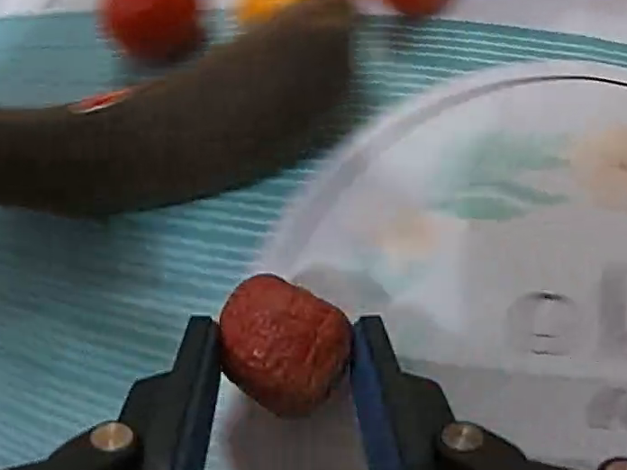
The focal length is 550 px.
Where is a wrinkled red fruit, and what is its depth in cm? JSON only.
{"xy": [284, 342], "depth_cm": 10.5}
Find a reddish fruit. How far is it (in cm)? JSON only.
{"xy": [149, 13], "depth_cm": 16.9}
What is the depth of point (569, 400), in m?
0.117
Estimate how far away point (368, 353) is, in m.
0.104
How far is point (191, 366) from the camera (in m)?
0.099
